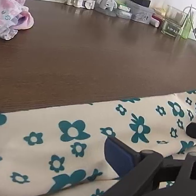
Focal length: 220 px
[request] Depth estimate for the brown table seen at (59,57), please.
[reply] 31.9 centimetres
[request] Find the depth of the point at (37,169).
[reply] 13.6 centimetres
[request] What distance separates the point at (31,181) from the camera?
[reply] 12.6 centimetres
